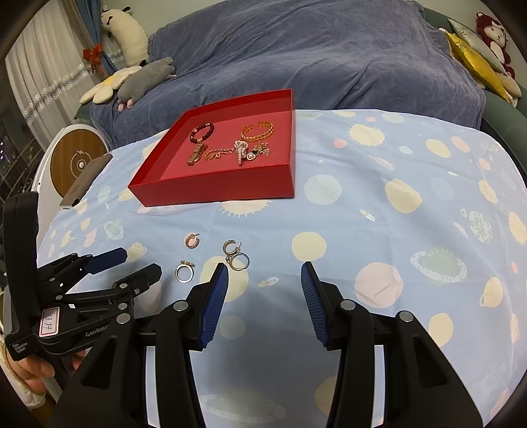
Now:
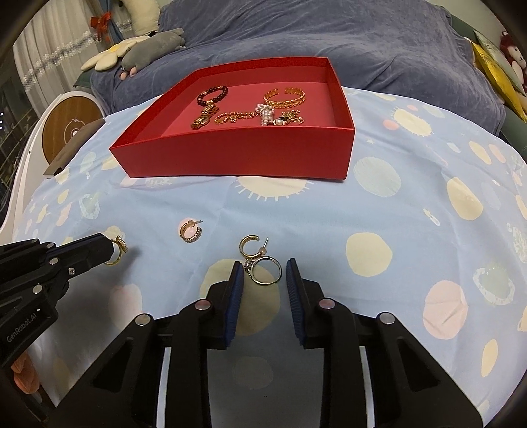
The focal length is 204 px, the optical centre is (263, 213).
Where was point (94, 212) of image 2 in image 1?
[119, 234]
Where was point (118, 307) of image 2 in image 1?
[144, 297]
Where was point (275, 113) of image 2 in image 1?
[249, 147]
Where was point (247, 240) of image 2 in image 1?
[228, 244]
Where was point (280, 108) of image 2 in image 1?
[253, 142]
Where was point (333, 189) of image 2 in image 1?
[286, 204]
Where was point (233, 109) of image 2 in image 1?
[218, 146]
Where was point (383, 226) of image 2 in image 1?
[321, 226]
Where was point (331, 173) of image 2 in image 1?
[283, 193]
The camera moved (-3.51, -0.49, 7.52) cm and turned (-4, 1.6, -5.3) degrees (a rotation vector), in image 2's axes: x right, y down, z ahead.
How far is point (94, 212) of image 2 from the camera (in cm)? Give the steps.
Match in image 1: (119, 234)
Lens distortion: too large to triangulate
Depth ≈ 18.2 cm
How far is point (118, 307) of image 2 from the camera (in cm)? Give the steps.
Match in image 1: (144, 297)
Lens distortion: too large to triangulate
Depth ≈ 11.7 cm
